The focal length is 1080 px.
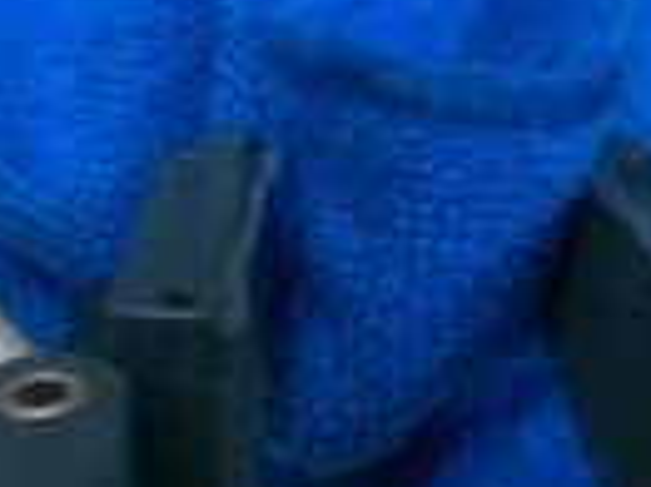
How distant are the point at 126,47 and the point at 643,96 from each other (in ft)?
0.20

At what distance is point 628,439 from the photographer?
8.3cm

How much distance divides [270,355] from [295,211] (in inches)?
0.51

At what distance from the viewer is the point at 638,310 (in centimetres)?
8.1

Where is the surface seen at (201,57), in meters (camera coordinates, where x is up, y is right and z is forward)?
(0.022, -0.015, 0.126)

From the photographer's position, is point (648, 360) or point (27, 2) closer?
point (648, 360)

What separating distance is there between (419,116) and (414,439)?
0.03 metres

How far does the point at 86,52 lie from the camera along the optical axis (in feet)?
0.44

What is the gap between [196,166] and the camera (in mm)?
94

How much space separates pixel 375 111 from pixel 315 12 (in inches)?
0.49

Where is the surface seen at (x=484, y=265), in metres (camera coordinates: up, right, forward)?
(-0.002, 0.013, 0.092)

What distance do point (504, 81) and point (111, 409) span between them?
0.144 feet

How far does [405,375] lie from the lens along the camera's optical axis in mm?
92

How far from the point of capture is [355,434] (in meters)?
0.09

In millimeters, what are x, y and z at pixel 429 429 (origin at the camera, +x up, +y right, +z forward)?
(-18, 10, 106)

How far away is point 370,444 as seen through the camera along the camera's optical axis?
3.72 inches

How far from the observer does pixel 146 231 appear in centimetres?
8.3

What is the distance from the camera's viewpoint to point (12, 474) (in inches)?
2.45

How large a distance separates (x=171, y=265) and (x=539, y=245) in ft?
0.11
